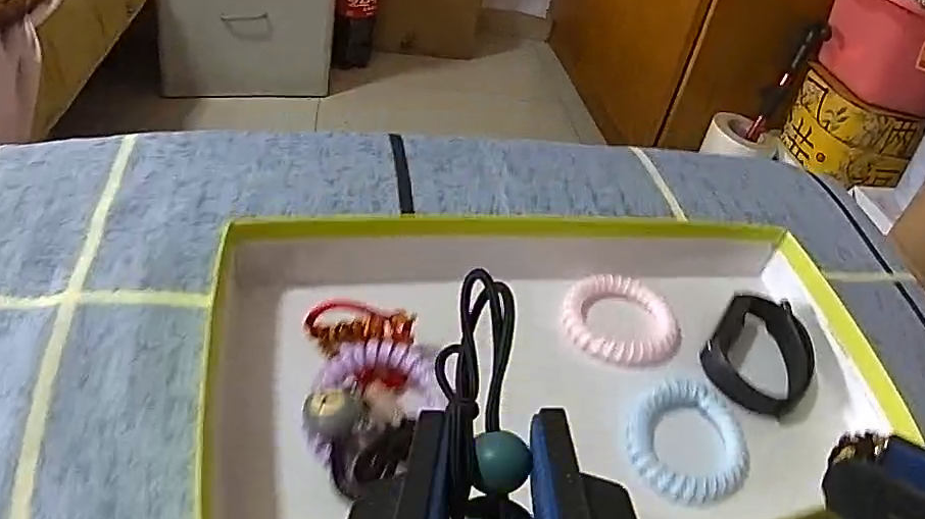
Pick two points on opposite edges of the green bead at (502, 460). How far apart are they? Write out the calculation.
Actual size ≈ 1.2 cm
Edge pixels: (501, 429), (504, 494)
Apparent size = √((504 - 501)² + (494 - 429)²) = 65 px
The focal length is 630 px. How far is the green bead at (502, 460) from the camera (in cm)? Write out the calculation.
Distance from the camera = focal length × actual size / apparent size = 630 × 1.2 / 65 = 11.6 cm
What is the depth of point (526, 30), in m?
1.758
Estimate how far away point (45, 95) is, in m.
0.694
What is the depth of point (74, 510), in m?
0.164
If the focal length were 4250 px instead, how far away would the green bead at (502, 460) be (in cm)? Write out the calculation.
Distance from the camera = focal length × actual size / apparent size = 4250 × 1.2 / 65 = 78.5 cm
